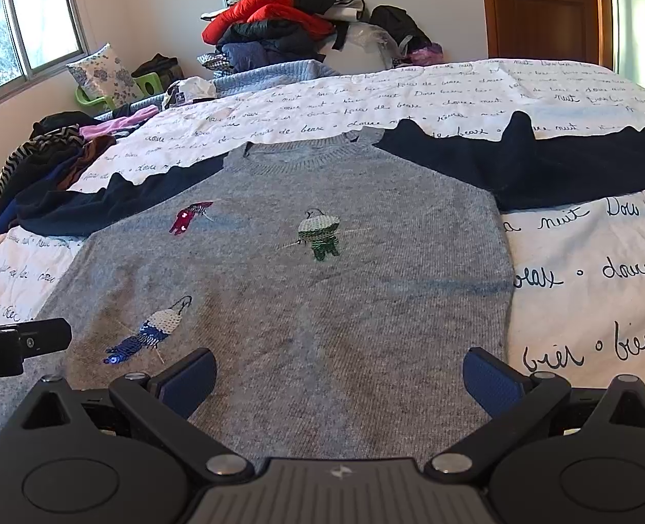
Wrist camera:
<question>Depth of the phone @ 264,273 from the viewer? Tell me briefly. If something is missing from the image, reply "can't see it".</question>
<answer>can't see it</answer>
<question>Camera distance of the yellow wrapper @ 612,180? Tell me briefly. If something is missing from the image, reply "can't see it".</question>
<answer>can't see it</answer>
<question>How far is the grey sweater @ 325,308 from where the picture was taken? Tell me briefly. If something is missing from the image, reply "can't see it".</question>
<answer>From the lens, the grey sweater @ 325,308 is about 0.239 metres away.</answer>
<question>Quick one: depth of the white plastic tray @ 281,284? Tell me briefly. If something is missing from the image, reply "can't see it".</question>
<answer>can't see it</answer>
